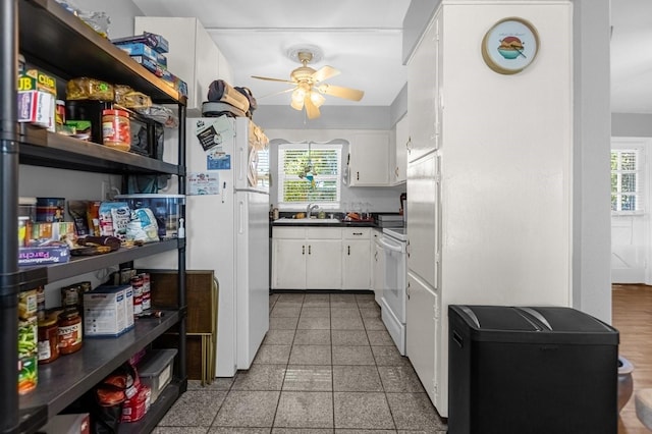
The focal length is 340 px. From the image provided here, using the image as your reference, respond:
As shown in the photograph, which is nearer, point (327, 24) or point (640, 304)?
point (327, 24)

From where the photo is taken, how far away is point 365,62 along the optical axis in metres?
3.46

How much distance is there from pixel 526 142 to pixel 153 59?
1934 millimetres

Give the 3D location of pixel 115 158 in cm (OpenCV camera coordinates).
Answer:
(-87, -24, 142)

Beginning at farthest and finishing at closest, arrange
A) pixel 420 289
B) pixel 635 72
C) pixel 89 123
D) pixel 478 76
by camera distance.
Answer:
pixel 635 72, pixel 420 289, pixel 478 76, pixel 89 123

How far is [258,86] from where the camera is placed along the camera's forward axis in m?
4.12

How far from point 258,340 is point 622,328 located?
3542mm

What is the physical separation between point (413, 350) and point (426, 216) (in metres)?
0.97

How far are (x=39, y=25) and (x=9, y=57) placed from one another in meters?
0.39

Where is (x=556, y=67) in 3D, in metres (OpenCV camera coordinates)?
(1.15, -0.75, 1.70)

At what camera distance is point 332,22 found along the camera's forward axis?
2738 mm

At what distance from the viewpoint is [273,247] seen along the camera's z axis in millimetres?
4523

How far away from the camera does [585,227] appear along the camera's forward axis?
1.67m

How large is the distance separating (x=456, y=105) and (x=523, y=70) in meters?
0.37

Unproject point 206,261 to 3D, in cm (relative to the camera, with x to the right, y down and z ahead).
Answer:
(-79, 29, 226)

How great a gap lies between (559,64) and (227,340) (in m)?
2.48

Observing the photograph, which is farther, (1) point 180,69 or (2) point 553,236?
(1) point 180,69

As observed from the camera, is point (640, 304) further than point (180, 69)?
Yes

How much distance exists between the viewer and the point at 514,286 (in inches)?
67.9

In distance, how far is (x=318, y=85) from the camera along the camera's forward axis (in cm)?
389

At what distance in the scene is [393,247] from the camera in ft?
9.39

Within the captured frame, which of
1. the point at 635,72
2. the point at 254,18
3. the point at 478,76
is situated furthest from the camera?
the point at 635,72

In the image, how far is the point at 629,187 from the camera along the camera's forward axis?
5367 millimetres
